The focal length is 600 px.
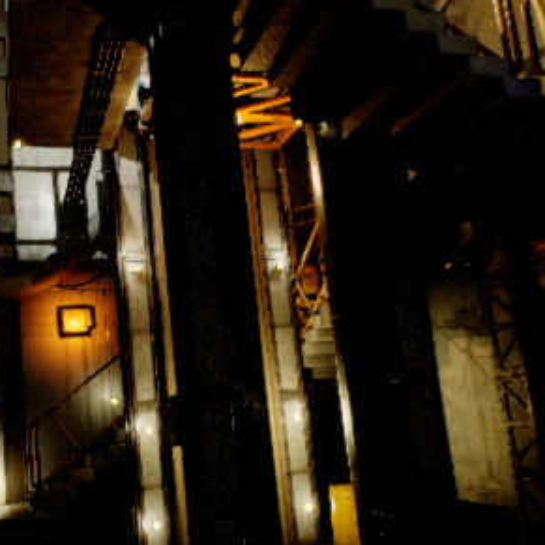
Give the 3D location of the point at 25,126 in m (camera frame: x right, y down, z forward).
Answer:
(-4.51, -2.63, 10.47)

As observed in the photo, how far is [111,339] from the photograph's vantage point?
13769 mm

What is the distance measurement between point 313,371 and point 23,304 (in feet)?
22.3

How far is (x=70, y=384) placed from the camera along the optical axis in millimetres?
13092

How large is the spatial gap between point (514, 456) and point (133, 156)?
8.77 meters

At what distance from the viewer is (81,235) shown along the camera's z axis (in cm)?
1360

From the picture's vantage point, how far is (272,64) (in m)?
8.73

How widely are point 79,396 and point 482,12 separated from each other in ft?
35.3

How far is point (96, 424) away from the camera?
516 inches

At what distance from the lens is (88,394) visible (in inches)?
520

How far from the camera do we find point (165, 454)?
11041mm

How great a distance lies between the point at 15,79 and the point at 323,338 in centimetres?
744

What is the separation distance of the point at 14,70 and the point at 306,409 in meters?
8.33

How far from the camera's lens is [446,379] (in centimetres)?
1205

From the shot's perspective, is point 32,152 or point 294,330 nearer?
point 294,330

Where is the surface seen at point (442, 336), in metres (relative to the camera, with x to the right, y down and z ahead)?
(3.08, 1.29, 12.17)

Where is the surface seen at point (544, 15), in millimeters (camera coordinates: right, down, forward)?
(2937, -2841, 7846)

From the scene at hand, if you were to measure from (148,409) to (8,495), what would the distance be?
13.0 ft

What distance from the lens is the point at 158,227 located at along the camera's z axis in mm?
12171
